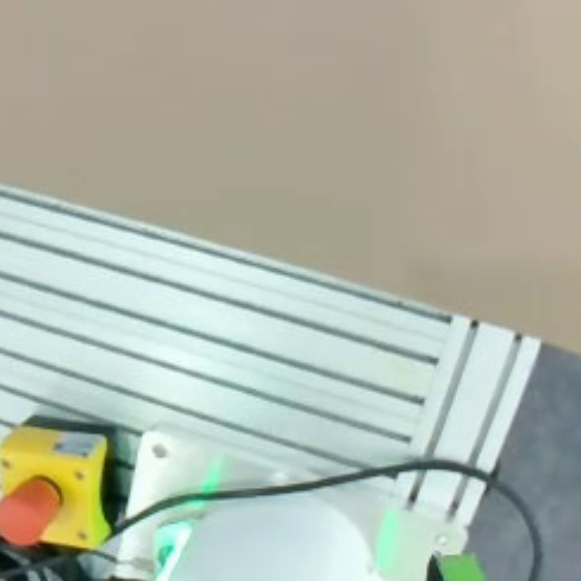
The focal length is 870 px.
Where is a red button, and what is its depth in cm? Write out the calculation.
Pixel: (29, 508)
Edge pixels: (7, 541), (46, 479)
Apparent span = √((46 - 7)² + (541 - 479)²) = 73 px
True span ≈ 5.1 cm
Depth = focal length · true span / apparent span = 870 · 5.1 / 73 = 60.8 cm
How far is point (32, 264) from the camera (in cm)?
60.9
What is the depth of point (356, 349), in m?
0.56
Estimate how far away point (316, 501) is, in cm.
59.0
